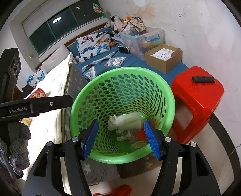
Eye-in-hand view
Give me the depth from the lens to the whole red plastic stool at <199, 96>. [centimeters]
31.7 centimeters
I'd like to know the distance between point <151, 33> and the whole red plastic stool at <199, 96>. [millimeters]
600 millimeters
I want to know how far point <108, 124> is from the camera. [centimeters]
36.8 centimeters
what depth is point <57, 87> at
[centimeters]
30.0 centimeters
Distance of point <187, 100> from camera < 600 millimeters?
yes
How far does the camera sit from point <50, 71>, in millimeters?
510 millimeters
